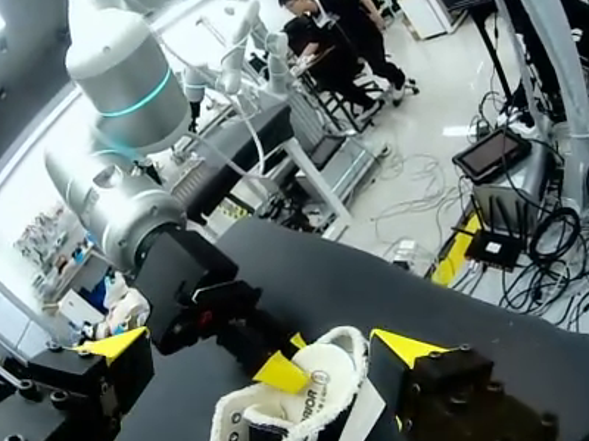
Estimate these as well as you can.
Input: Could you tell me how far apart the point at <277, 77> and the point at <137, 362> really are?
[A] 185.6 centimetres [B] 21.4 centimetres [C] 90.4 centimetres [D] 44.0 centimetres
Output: A
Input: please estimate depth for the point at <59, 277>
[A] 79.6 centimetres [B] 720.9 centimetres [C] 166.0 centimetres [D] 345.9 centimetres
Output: D
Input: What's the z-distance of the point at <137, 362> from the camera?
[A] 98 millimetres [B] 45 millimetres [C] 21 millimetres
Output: A
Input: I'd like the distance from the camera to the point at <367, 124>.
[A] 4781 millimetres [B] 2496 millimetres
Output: B
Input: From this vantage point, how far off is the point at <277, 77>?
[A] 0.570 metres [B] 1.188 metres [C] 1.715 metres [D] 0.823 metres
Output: C
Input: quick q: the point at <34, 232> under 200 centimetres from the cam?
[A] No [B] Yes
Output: A
